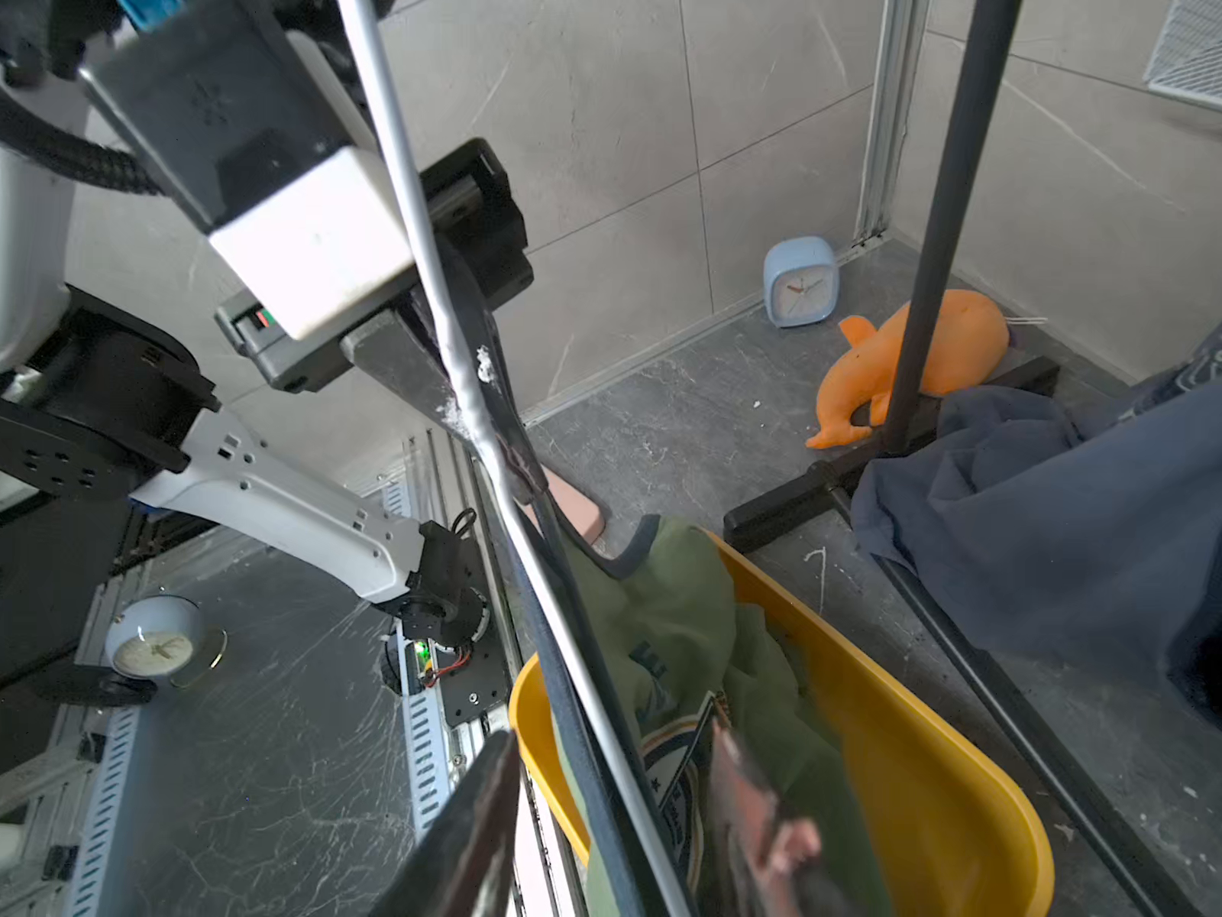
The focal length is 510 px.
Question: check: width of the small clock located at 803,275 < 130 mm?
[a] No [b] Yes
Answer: b

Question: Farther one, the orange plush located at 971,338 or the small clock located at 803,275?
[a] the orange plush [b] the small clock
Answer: b

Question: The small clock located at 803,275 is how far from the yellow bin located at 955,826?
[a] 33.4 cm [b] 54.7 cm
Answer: b

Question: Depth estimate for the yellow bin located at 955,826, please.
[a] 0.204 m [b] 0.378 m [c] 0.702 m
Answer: b

